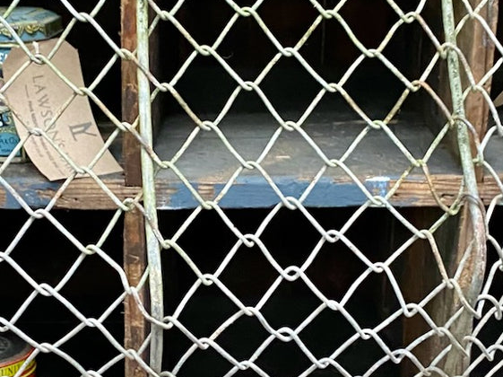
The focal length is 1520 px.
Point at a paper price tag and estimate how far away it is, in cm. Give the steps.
Pixel: (55, 112)
Edges: (25, 48), (82, 175)
Size in the image = √((82 − 25)² + (175 − 48)²) = 139 px
True size ≈ 10.0 cm
Depth = focal length × true size / size in the image = 1520 × 10.0 / 139 = 109.4 cm
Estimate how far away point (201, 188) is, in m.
1.120
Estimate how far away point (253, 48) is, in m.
1.492
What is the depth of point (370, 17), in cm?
147.2
